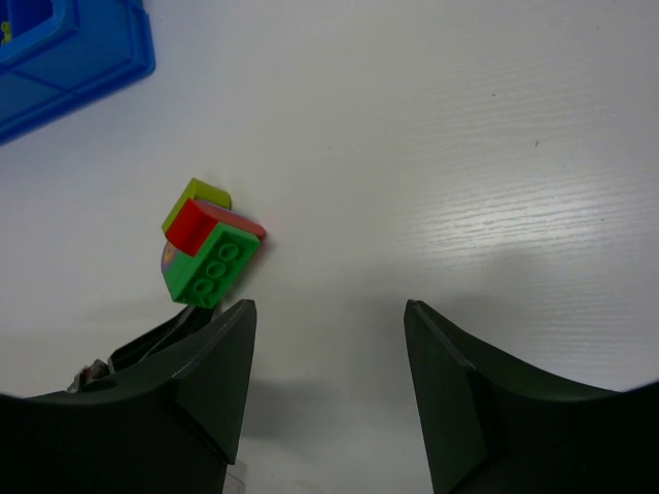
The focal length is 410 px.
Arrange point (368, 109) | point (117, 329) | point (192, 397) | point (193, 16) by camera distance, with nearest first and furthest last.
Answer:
point (192, 397)
point (368, 109)
point (193, 16)
point (117, 329)

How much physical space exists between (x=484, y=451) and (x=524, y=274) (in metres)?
0.186

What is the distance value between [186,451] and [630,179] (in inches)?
9.69

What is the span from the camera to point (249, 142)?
309 mm

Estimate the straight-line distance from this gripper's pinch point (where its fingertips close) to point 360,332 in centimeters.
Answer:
13.1

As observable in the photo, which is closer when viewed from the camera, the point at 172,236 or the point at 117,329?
the point at 172,236

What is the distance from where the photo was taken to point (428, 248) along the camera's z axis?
257 mm

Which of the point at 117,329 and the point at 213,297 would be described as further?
the point at 117,329

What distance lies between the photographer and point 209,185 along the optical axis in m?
0.298

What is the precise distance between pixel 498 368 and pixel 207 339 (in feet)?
0.230

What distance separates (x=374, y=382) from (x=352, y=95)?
196mm

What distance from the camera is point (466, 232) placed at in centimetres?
24.9

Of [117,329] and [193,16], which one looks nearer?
[193,16]

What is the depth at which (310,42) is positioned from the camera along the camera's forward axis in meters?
0.291

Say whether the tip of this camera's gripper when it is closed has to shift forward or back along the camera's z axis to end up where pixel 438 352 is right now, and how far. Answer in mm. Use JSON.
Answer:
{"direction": "back", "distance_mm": 47}

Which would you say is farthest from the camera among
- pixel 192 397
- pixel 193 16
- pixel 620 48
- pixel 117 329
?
pixel 117 329

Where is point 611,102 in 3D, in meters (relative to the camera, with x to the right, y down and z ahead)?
(0.151, -0.082, 0.220)

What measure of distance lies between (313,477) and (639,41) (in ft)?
1.098

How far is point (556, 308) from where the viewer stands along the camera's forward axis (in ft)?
0.754

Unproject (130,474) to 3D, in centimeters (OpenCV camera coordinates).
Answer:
(-3.2, 3.4, 6.2)

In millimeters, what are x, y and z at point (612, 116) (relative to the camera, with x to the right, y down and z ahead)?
(151, -74, 220)

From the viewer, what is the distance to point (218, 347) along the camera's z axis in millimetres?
102

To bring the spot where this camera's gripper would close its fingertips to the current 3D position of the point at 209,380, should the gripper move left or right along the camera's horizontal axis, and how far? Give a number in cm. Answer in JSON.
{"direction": "left", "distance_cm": 2.7}

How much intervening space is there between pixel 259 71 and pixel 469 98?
0.157 meters

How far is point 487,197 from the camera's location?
0.244 meters

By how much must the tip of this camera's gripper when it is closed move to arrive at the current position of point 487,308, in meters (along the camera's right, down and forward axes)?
(0.094, 0.012, 0.095)

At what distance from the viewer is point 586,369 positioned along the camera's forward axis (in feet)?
0.734
